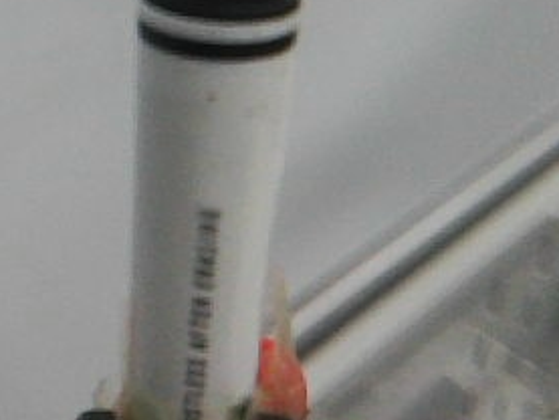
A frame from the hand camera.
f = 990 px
The spot at pixel x=101, y=33 is how far from the spot at pixel x=394, y=97? I need it in mm. Return JSON.

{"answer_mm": 121}

I need the actual distance from the spot at pixel x=11, y=134 to the spot at pixel x=146, y=19, not the on-screen one. I need it in mm. Return JSON.

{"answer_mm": 117}

Give me the range from the camera to the spot at pixel x=5, y=400. I need it in mm. Return JSON.

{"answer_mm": 231}

